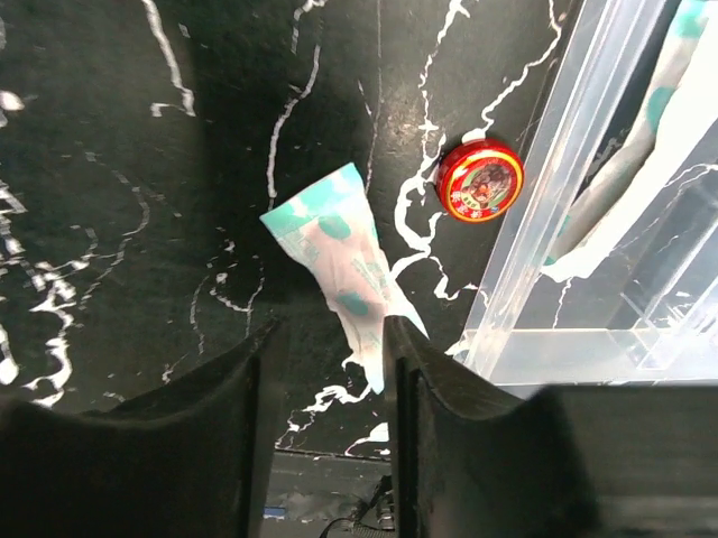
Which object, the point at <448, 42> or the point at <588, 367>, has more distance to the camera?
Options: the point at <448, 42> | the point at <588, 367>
the point at <588, 367>
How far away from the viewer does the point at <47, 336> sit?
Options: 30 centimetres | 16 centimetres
16 centimetres
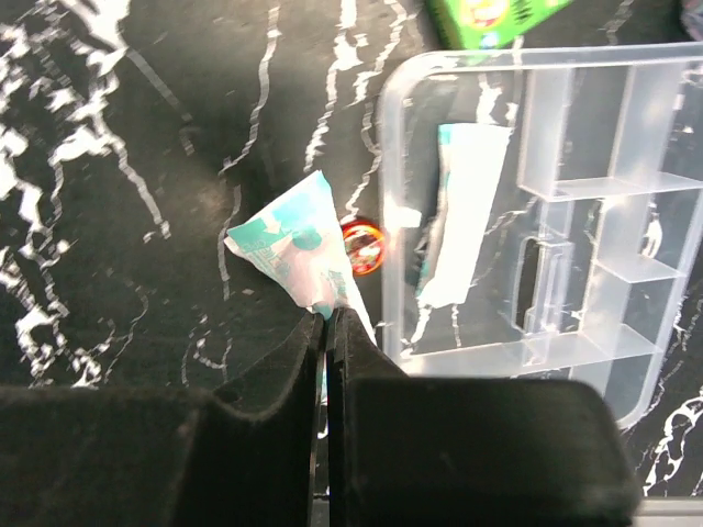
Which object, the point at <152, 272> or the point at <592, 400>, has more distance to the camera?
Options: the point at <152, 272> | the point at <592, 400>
the point at <152, 272>
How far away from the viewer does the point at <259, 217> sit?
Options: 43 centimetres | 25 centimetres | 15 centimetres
15 centimetres
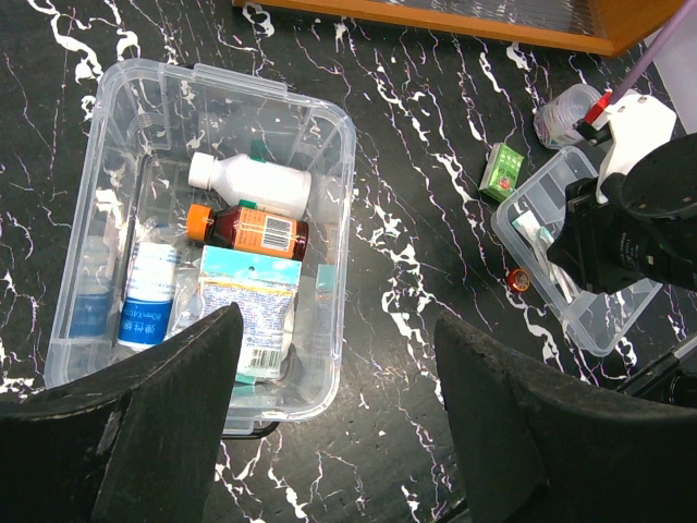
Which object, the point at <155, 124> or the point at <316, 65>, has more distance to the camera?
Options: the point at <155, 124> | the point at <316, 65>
the point at <316, 65>
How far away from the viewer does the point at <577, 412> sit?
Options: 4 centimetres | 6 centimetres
6 centimetres
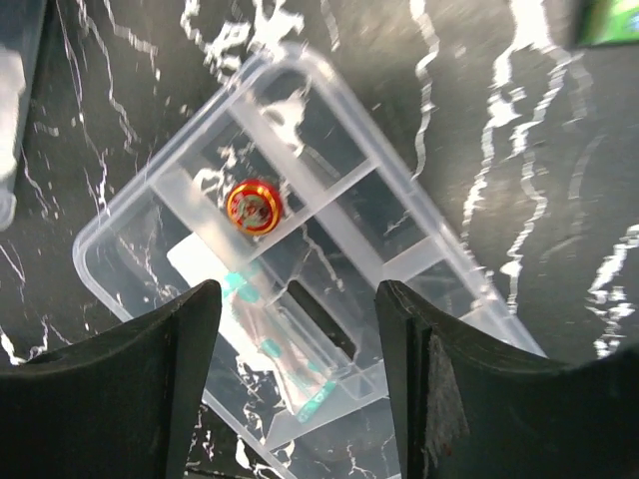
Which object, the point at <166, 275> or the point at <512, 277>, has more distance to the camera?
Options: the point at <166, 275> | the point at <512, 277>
the point at <166, 275>
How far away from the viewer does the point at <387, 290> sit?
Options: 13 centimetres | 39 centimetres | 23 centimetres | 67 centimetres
13 centimetres
